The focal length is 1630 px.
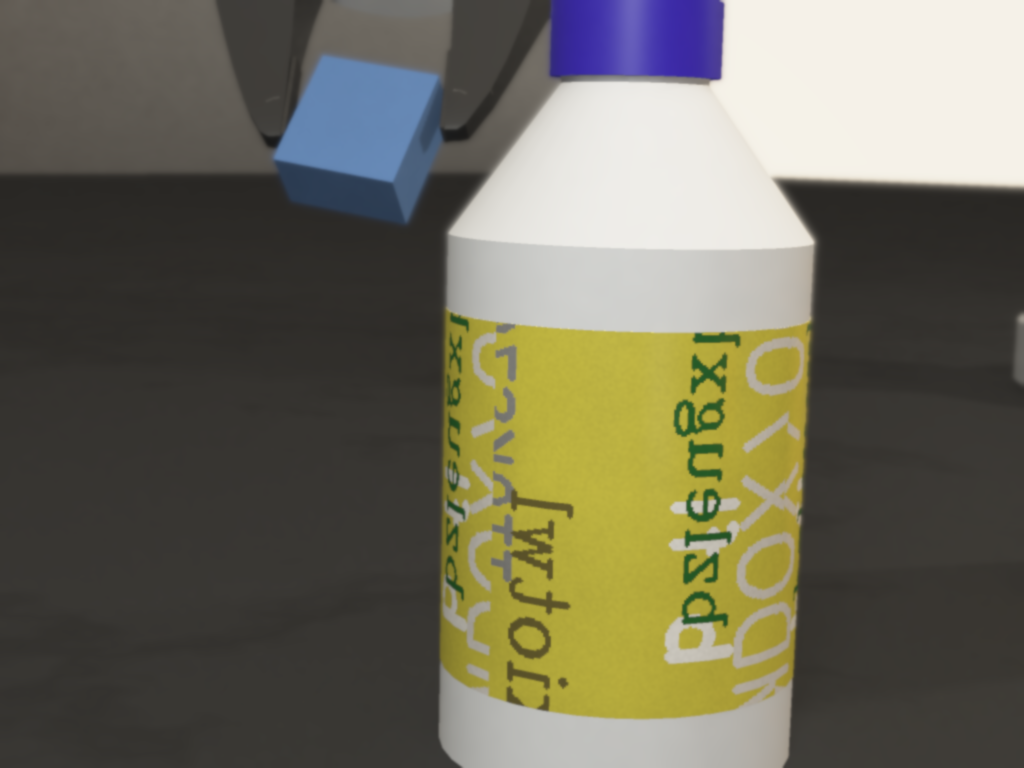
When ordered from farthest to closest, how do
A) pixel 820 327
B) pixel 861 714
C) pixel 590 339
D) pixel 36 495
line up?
pixel 820 327
pixel 36 495
pixel 861 714
pixel 590 339

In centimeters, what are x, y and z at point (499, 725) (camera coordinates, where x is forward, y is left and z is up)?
(27.6, 0.2, -5.8)

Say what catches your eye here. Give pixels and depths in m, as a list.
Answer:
- bottle [624,419]: 0.260 m

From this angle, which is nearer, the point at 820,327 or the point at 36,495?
the point at 36,495

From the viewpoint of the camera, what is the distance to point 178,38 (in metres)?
4.10

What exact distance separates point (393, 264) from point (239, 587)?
1.00 metres

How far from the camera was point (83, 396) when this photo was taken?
667mm

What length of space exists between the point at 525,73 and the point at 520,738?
5.00 metres

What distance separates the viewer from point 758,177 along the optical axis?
0.896 feet

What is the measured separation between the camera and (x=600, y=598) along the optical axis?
264mm

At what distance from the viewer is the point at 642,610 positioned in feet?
0.87

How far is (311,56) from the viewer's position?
14.608 feet

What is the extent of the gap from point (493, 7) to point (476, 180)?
3.74 m

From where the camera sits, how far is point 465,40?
39.7cm

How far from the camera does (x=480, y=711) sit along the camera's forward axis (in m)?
0.28

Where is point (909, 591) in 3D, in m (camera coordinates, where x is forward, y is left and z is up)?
(0.404, -0.098, -0.051)

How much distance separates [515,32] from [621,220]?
0.494ft

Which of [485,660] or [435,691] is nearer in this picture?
[485,660]
